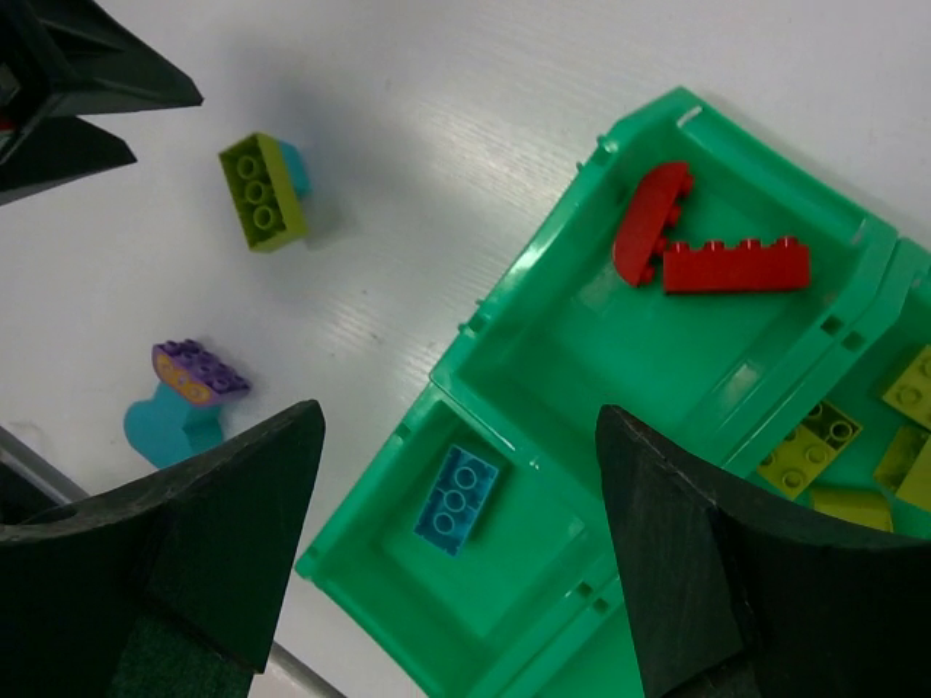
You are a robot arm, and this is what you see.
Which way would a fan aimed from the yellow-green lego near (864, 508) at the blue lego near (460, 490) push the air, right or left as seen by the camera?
left
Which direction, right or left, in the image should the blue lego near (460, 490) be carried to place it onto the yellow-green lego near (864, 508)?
right
